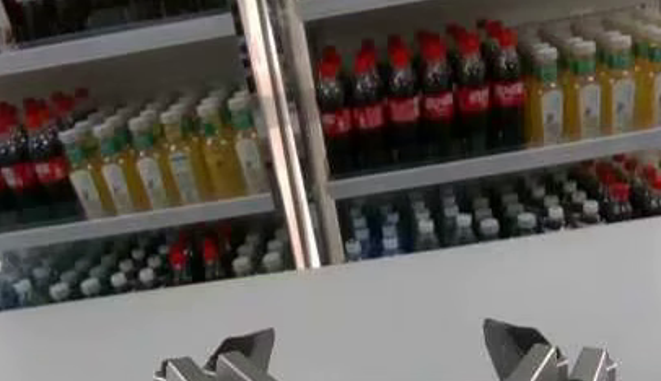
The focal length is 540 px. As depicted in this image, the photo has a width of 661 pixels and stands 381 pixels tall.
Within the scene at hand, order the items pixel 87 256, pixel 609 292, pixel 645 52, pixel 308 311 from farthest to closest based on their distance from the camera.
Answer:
pixel 87 256, pixel 645 52, pixel 308 311, pixel 609 292

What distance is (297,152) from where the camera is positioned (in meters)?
1.019

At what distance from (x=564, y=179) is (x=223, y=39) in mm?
921

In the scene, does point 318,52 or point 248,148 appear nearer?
point 248,148

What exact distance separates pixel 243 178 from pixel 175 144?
156 mm

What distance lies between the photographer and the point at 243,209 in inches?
45.37

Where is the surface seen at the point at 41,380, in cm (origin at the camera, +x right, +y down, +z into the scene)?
(-26.5, 17.5, 50.3)

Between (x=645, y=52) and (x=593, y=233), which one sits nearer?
(x=593, y=233)

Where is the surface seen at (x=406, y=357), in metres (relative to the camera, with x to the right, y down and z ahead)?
(0.062, 0.137, 0.432)

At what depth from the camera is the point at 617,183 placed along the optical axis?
1.129m

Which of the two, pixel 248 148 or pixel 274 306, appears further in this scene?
pixel 248 148

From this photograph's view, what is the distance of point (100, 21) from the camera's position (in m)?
1.134

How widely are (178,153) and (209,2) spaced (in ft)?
1.014

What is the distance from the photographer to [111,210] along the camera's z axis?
3.958 feet

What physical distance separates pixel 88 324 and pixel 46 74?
43.08 inches

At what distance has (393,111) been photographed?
3.598ft

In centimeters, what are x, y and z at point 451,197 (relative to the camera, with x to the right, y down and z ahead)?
(28.7, 1.8, 126.1)

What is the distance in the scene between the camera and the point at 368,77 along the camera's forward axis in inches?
42.99

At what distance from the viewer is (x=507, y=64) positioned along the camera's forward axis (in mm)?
1048

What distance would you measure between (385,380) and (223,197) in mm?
820

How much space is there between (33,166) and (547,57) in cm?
108.4

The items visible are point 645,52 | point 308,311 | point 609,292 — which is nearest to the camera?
point 609,292

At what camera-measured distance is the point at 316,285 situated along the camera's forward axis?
0.573 metres
